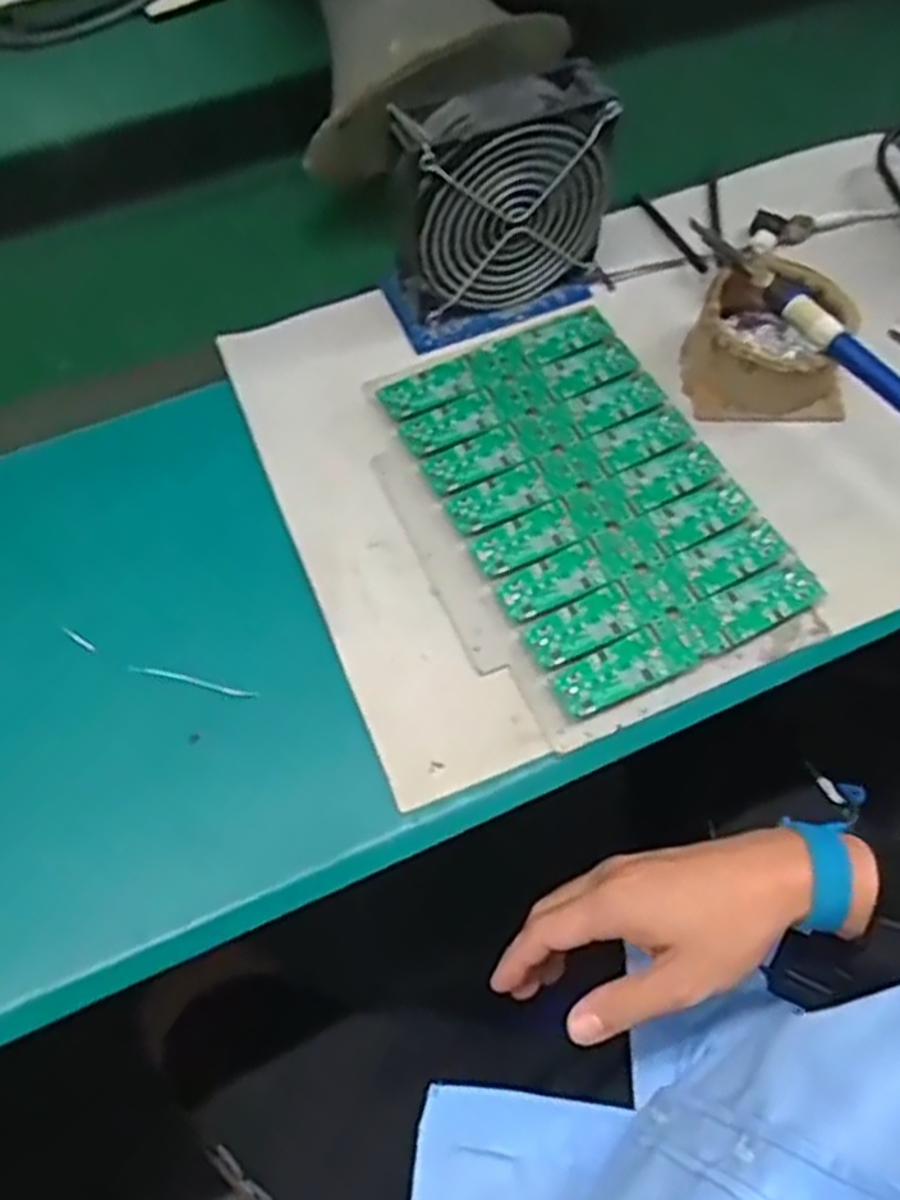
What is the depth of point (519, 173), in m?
0.484
